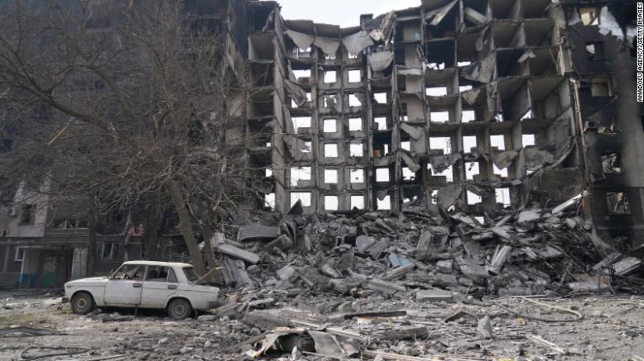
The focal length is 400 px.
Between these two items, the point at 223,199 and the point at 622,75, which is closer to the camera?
the point at 223,199

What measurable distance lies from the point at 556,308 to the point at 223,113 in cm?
1284

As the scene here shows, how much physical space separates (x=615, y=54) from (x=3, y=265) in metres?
45.1

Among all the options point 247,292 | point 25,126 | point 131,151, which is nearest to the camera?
point 131,151

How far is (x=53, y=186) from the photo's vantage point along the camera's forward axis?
20.9 m

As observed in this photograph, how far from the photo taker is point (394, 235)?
82.2ft

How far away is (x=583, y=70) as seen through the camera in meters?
28.5

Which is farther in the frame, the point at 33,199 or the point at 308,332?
the point at 33,199

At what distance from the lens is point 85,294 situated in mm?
10945

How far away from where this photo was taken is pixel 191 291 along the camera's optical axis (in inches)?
424

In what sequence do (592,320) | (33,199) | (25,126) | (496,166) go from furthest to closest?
1. (496,166)
2. (33,199)
3. (25,126)
4. (592,320)

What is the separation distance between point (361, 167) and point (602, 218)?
17909mm

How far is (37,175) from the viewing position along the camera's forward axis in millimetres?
19797

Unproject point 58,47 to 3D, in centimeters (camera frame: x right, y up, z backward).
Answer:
(-829, 418, -1269)

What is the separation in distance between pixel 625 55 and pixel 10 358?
36.0m

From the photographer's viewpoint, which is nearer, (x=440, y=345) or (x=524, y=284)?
(x=440, y=345)

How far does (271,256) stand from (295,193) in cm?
1430

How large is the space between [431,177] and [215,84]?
20.8m

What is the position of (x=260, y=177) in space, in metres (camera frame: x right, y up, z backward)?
(-4.85, 0.23, -32.00)

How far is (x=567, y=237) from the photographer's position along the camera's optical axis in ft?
72.9

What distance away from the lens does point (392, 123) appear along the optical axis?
1390 inches

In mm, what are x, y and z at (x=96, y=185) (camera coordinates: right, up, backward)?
(-7600, -176, -13609)

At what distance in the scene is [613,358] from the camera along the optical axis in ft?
19.6
